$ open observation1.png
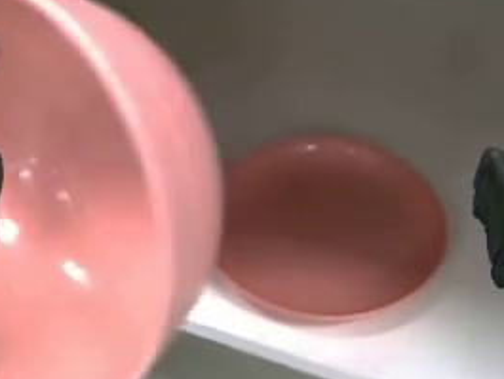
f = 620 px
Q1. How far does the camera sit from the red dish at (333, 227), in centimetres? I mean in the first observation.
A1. 42.3 cm

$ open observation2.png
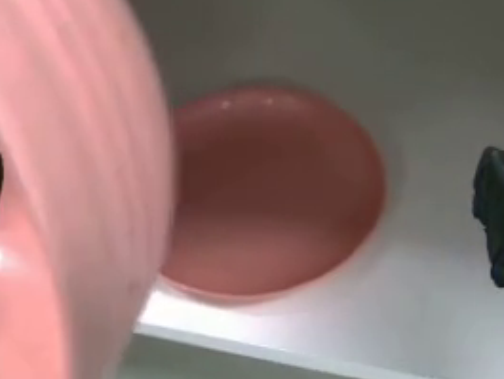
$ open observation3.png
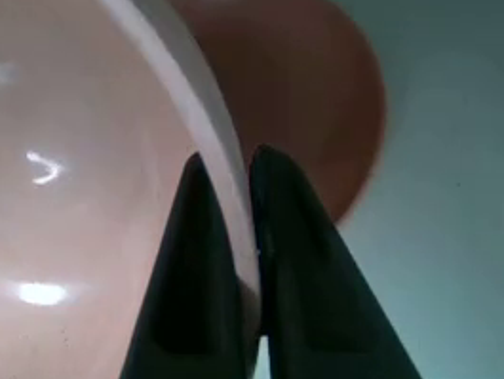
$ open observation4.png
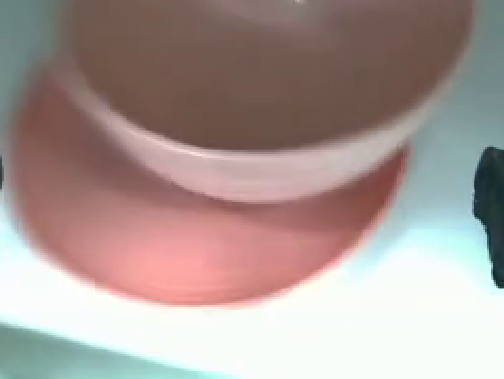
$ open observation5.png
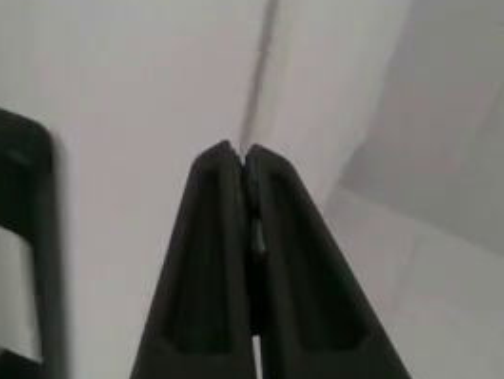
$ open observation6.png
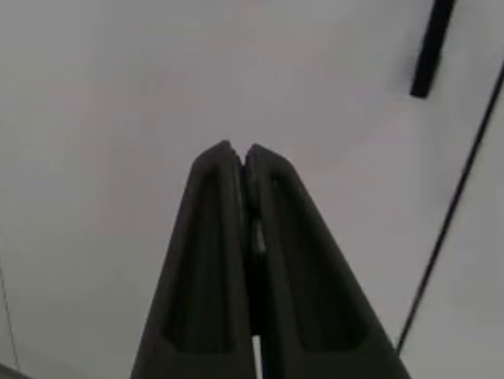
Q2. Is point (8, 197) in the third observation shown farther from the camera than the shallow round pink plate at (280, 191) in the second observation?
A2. no

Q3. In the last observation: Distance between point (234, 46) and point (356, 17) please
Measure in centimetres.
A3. 8.1 cm

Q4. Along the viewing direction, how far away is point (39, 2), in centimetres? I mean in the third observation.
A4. 12.6 cm

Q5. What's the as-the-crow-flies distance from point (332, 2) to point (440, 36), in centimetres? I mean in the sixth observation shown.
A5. 6.7 cm

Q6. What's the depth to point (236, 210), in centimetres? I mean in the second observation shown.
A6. 36.7 cm

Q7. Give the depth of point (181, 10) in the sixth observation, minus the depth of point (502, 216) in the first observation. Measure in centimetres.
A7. 27.6 cm

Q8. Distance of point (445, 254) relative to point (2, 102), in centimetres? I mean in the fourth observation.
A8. 19.4 cm

